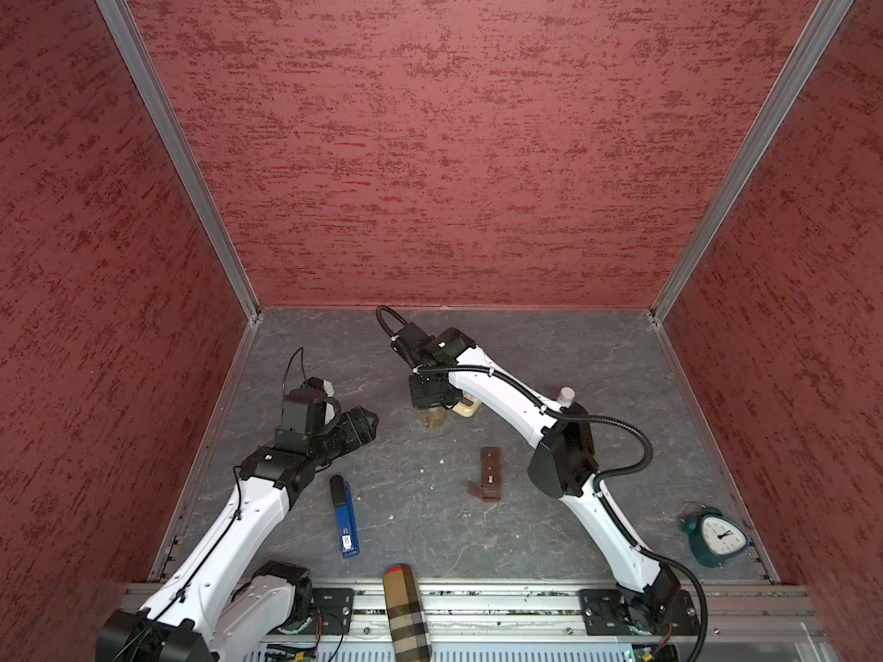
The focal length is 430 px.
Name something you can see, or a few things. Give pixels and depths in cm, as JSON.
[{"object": "brown weekly pill organizer", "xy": [489, 488], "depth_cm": 89.2}, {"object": "plaid glasses case", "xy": [407, 615], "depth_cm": 72.7}]
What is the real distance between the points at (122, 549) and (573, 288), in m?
1.178
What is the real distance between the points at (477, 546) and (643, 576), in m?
0.302
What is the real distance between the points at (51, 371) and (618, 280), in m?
1.230
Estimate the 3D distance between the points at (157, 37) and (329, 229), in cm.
45.8
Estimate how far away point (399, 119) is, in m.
0.853
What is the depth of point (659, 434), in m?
0.987
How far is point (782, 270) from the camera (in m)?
0.831
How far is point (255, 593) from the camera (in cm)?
59.9
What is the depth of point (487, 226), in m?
1.050
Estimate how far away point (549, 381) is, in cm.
108.5
